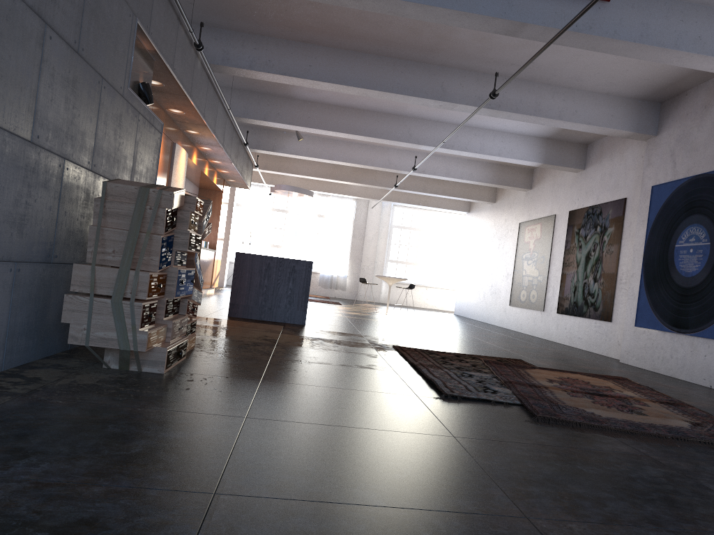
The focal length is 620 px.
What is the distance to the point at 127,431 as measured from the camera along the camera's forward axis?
267 cm

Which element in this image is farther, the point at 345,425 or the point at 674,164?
the point at 674,164

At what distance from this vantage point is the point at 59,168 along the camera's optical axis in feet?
13.1

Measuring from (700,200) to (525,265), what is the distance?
6.86 metres

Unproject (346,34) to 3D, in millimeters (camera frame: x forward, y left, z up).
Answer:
(8142, 483, 3254)

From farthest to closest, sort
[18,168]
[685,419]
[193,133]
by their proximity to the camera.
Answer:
[193,133] > [685,419] > [18,168]

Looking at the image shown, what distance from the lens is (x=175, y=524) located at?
180cm

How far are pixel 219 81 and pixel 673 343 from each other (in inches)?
336

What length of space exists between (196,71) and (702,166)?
6620 mm

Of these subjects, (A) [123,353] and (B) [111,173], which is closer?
(A) [123,353]

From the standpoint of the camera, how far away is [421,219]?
23636 millimetres

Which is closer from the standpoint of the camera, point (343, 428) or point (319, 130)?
point (343, 428)

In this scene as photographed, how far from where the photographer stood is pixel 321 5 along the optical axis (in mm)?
7375

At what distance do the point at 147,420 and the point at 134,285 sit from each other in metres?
1.25

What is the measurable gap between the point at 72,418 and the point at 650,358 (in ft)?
25.9

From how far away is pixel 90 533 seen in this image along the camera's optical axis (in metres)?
1.68

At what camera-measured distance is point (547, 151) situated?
1208cm

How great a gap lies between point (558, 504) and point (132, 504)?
155 cm

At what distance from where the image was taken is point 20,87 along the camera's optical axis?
3.36 meters

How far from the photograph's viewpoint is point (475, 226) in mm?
19764

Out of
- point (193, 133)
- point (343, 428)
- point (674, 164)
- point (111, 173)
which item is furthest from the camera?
point (193, 133)

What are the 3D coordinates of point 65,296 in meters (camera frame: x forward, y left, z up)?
(3.78, 1.94, -0.09)

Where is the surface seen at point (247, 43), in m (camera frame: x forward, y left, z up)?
(8.53, 1.87, 3.28)
